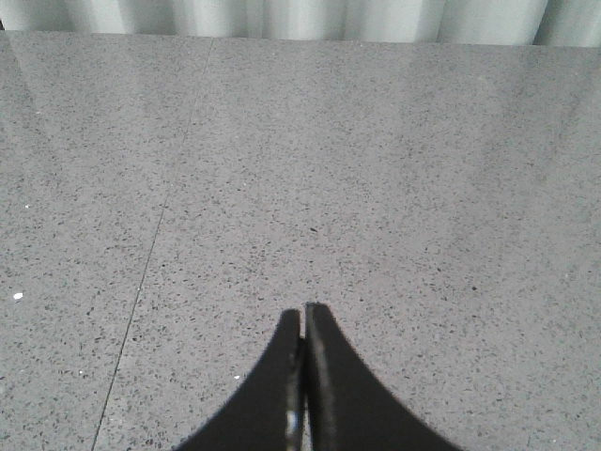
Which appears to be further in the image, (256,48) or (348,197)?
(256,48)

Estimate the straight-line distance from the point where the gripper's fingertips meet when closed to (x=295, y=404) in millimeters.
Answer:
41

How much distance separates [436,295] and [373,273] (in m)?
0.046

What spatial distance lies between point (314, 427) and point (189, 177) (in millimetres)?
344

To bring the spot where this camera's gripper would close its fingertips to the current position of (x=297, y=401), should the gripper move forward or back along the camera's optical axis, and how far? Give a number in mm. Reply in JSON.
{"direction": "back", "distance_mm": 39}

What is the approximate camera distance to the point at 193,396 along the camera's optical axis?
10.59 inches

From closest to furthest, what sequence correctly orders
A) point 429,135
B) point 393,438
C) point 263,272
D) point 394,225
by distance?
point 393,438, point 263,272, point 394,225, point 429,135

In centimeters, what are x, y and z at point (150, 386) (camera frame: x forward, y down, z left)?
(27.2, 10.0, 8.6)

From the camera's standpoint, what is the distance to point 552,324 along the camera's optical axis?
314 millimetres

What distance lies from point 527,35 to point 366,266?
498mm

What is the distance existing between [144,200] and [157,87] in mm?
192

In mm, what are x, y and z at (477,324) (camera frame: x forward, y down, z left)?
(312, 74, -121)

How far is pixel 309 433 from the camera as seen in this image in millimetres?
96

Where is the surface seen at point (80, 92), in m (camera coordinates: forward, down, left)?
(0.511, -0.134, 0.238)

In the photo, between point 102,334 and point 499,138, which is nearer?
point 102,334

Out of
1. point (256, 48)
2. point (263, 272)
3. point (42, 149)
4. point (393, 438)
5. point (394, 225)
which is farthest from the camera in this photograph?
point (256, 48)

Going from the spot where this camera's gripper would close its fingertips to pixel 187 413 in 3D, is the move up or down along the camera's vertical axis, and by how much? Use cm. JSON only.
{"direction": "down", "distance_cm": 8.0}

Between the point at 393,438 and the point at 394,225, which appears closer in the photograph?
the point at 393,438

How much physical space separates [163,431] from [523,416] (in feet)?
0.667

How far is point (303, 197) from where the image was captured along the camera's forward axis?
0.398 metres

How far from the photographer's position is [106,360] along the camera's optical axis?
284 millimetres

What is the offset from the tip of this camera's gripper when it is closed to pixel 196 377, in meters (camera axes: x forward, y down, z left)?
(0.161, 0.065, 0.063)

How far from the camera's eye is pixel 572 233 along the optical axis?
1.242ft

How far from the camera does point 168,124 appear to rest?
0.472 metres

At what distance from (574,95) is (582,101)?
0.050ft

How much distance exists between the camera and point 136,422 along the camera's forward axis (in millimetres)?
258

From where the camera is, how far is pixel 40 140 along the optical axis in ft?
1.459
